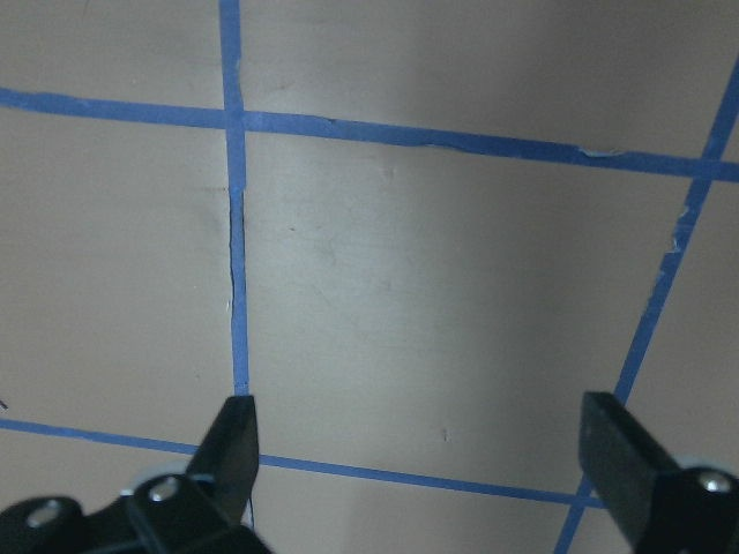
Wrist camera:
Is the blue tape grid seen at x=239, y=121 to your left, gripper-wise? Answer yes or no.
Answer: yes
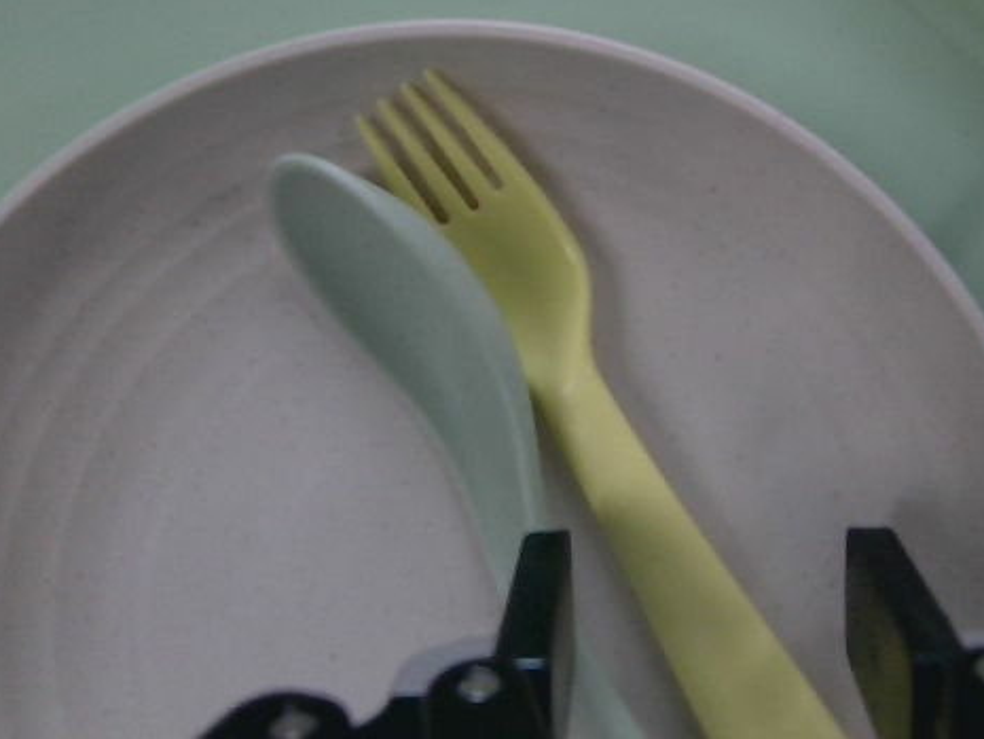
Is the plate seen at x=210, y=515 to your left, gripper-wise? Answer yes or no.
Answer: yes
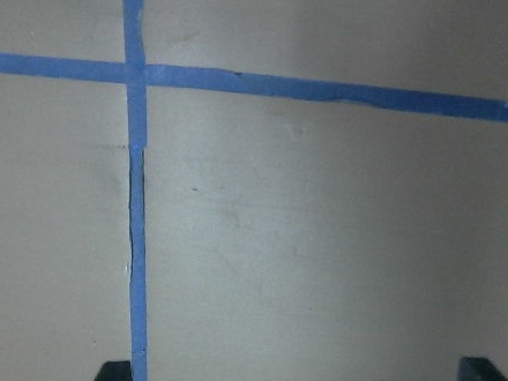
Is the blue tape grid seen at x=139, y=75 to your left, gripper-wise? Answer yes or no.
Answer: yes
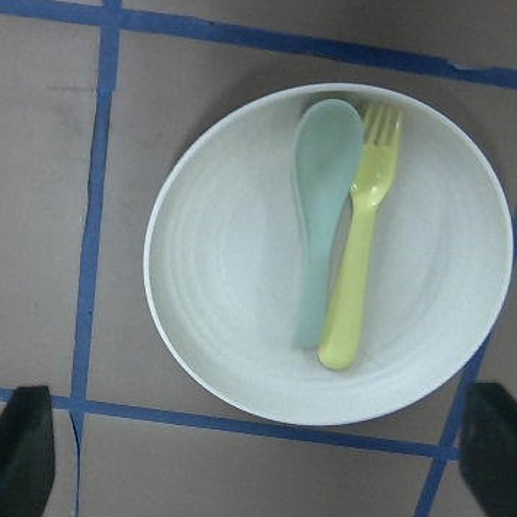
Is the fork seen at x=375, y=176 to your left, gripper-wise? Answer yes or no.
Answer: no
